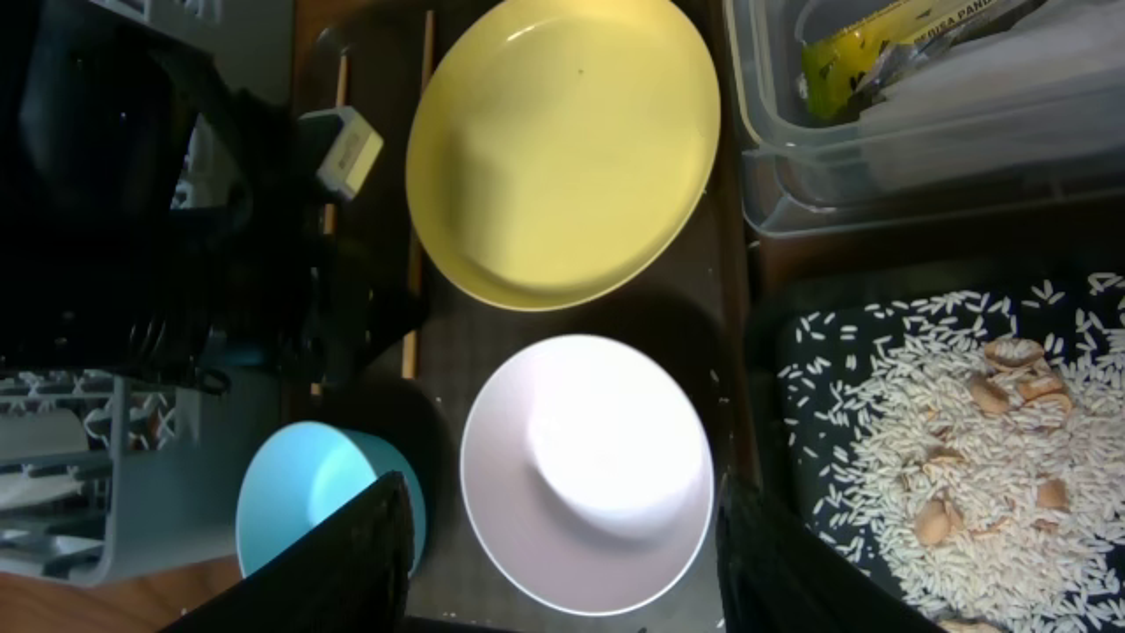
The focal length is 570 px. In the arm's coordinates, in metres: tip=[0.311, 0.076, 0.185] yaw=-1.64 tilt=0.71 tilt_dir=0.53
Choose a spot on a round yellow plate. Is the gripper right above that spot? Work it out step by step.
Round yellow plate: pixel (565, 134)
Where the gripper would land: (737, 441)
Error right in the image ~ -0.087 m
Error up in the image ~ 0.165 m
Image right, in the arm's axes = (cos(yaw), sin(yaw)) = (cos(-1.64), sin(-1.64)) = (-0.069, -0.998)
Image up, in the arm's axes = (-sin(yaw), cos(yaw)) = (0.998, -0.069)
Move = error right * image right + error up * image up = -0.087 * (-0.069, -0.998) + 0.165 * (0.998, -0.069) = (0.171, 0.075) m
Goal = tip + move = (0.311, 0.076) + (0.171, 0.075) = (0.482, 0.151) m
Distance to move = sqrt(0.171**2 + 0.075**2) = 0.187 m
Lined up (within 0.02 m)? 0.187 >= 0.02, so no
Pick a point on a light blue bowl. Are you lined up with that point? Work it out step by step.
Light blue bowl: pixel (319, 463)
Where the gripper would land: (737, 441)
Error right in the image ~ -0.251 m
Error up in the image ~ -0.022 m
Image right, in the arm's axes = (cos(yaw), sin(yaw)) = (cos(-1.64), sin(-1.64)) = (-0.069, -0.998)
Image up, in the arm's axes = (-sin(yaw), cos(yaw)) = (0.998, -0.069)
Move = error right * image right + error up * image up = -0.251 * (-0.069, -0.998) + (-0.022) * (0.998, -0.069) = (-0.005, 0.252) m
Goal = tip + move = (0.311, 0.076) + (-0.005, 0.252) = (0.306, 0.328) m
Distance to move = sqrt((-0.005)**2 + 0.252**2) = 0.252 m
Lined up (within 0.02 m)? 0.252 >= 0.02, so no
